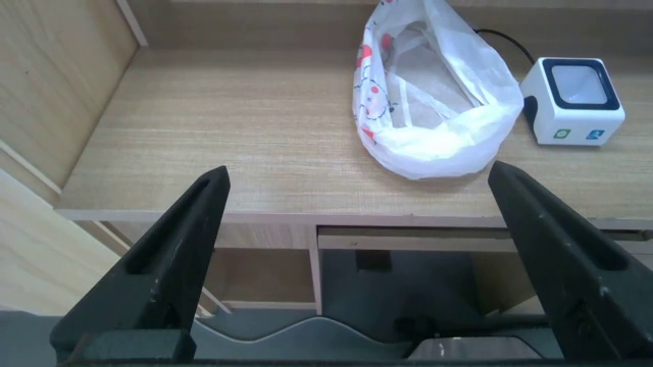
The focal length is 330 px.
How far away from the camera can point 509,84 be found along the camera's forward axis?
0.477 m

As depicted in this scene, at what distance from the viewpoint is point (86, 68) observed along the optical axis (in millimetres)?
462

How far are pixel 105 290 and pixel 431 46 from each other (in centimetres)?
61.0

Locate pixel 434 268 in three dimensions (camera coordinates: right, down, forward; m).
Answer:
(0.361, 0.251, 1.117)

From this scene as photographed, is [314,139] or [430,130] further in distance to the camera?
[314,139]

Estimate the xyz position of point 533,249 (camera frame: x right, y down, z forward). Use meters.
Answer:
(0.063, 0.017, 0.102)

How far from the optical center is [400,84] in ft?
1.715

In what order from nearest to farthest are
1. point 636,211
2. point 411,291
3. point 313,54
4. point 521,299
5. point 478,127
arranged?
point 478,127
point 636,211
point 313,54
point 521,299
point 411,291

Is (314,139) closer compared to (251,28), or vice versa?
(314,139)

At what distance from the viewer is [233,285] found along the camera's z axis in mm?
949

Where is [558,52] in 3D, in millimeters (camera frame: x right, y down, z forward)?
(416, -250, 595)

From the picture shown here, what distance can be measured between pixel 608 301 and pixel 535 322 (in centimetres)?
118.0

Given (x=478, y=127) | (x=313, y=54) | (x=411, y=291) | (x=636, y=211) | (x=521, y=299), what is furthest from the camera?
(x=411, y=291)

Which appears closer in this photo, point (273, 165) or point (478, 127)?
point (478, 127)

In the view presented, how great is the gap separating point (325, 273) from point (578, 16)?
90.7 cm

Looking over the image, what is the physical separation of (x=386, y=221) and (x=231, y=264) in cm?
68.0

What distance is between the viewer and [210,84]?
53.0 cm

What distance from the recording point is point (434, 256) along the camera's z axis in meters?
1.142

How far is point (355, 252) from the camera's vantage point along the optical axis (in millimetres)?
1145

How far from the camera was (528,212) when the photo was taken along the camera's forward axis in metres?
0.105

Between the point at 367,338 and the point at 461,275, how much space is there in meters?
0.373

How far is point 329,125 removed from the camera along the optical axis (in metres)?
0.486

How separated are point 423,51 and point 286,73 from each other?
236mm
